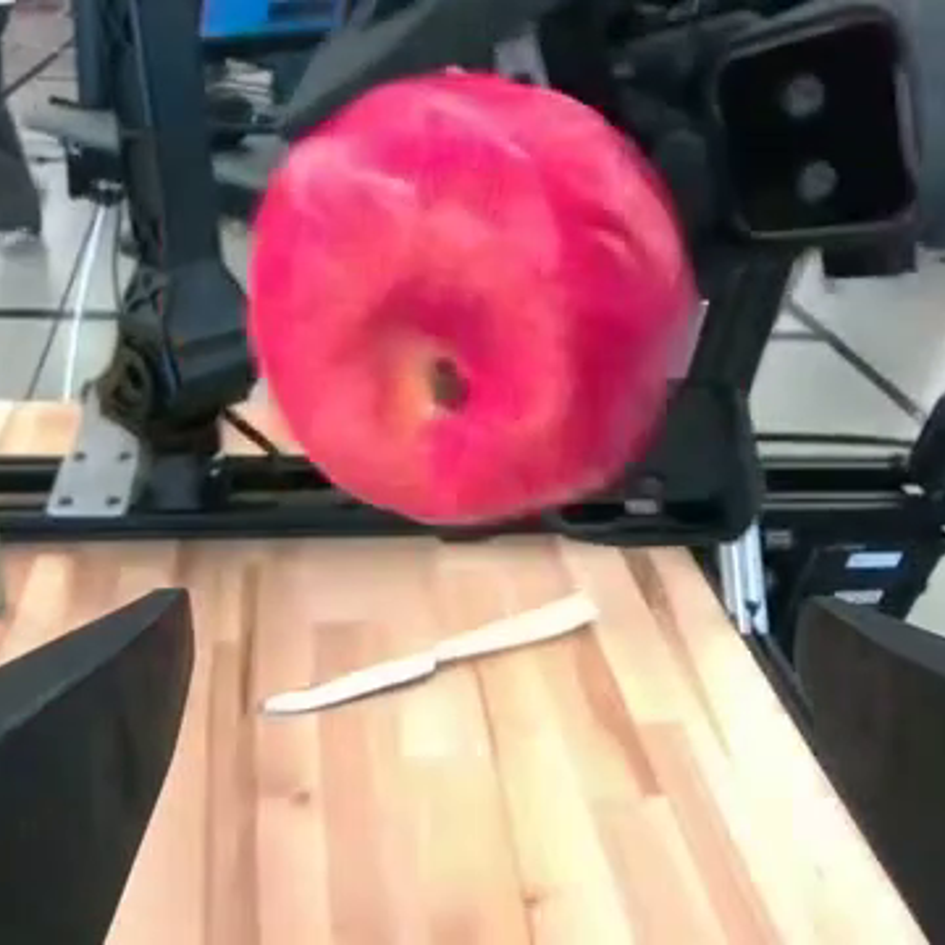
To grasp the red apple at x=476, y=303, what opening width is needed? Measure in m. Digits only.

0.070

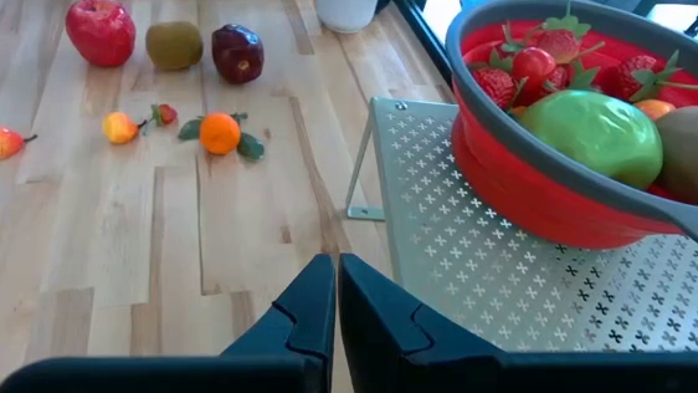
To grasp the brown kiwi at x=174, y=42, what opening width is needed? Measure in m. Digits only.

0.065

